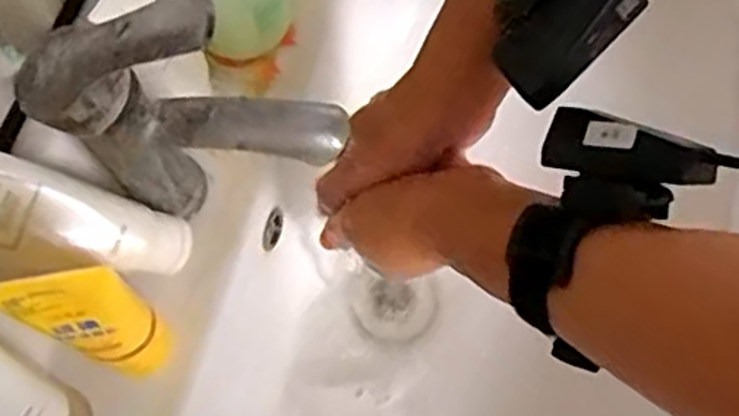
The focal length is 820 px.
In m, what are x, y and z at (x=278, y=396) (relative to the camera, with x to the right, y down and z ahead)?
(-0.061, 0.125, 0.562)

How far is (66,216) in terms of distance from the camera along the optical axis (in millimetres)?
426

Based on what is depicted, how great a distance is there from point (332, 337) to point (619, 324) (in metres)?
0.306

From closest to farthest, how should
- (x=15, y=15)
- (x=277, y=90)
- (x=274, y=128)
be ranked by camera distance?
(x=274, y=128) < (x=15, y=15) < (x=277, y=90)

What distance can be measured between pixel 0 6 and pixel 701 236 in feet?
1.193

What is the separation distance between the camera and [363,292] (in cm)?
60.5

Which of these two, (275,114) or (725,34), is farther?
(725,34)

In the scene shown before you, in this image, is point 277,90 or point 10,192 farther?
point 277,90

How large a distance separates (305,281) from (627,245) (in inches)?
12.22

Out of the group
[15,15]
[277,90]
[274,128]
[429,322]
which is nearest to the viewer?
[274,128]

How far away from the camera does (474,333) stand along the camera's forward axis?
60.5 cm

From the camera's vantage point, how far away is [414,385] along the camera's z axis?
0.585m

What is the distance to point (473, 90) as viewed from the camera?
42.2 centimetres

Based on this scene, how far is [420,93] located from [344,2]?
17.6cm

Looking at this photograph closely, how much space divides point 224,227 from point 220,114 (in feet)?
0.433

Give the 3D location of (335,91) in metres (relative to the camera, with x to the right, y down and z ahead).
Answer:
(-0.024, -0.082, 0.571)

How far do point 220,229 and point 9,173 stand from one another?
141 mm

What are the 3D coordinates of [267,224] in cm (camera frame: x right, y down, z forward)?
(-6.6, 1.0, 53.1)

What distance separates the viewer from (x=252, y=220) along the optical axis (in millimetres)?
514

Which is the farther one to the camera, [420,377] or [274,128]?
[420,377]

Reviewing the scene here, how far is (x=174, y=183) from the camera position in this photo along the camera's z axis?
1.520 feet

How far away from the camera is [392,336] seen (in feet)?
1.959

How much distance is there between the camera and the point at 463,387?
58.7cm
